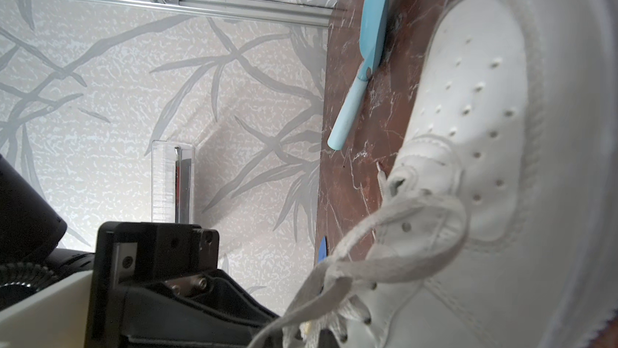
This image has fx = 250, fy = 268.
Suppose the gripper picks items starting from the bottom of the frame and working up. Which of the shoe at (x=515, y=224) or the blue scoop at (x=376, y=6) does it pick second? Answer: The blue scoop.
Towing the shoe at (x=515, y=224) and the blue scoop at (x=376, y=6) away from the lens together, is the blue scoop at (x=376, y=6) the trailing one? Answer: No.
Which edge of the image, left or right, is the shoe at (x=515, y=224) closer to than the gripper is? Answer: Right.
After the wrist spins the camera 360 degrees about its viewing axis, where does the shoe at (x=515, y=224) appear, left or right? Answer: Right.
